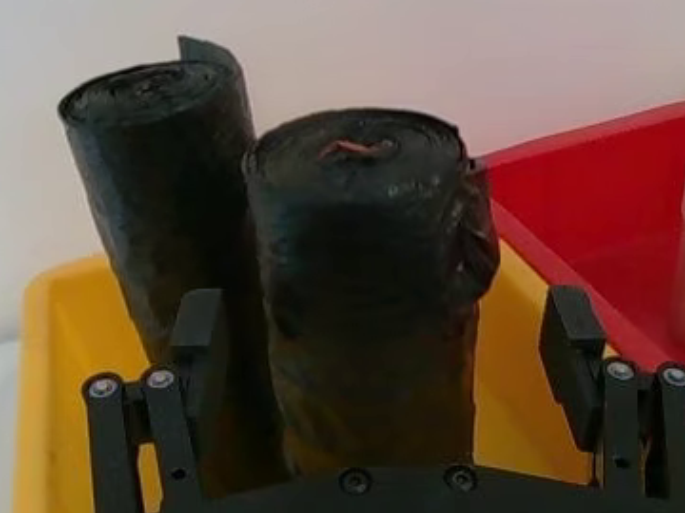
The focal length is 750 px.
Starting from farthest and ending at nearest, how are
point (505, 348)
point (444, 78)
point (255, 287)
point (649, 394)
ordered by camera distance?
point (444, 78)
point (505, 348)
point (255, 287)
point (649, 394)

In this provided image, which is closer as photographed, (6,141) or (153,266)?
(153,266)

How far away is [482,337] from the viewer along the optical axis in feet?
1.00

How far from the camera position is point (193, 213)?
19.8 cm

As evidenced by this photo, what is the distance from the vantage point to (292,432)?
17.7 cm

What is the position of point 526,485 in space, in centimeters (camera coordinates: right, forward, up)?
(2.7, 10.9, -3.4)

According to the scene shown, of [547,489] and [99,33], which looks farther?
[99,33]

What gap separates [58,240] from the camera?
388mm

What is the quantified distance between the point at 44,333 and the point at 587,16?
1.050ft

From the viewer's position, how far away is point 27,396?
0.25 m

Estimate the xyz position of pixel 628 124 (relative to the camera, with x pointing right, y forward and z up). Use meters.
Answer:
(0.140, 0.358, 0.065)

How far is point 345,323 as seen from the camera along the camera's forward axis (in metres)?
0.15

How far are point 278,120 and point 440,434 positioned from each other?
250 mm

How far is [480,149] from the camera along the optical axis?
428mm

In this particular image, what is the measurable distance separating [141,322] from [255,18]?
193 millimetres

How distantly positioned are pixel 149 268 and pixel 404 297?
8.9 centimetres

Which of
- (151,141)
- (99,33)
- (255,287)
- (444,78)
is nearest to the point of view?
(151,141)

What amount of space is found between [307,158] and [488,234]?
0.04 m

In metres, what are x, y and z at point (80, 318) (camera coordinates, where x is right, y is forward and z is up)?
(-0.108, 0.316, -0.026)

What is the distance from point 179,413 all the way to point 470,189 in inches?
2.78

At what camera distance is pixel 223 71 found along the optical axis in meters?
0.20

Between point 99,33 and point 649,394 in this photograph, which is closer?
point 649,394

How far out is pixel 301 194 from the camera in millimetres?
139
